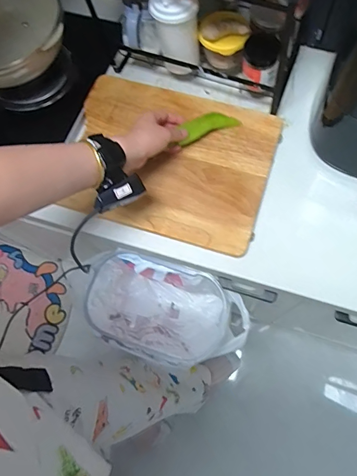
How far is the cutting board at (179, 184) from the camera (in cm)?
69.2
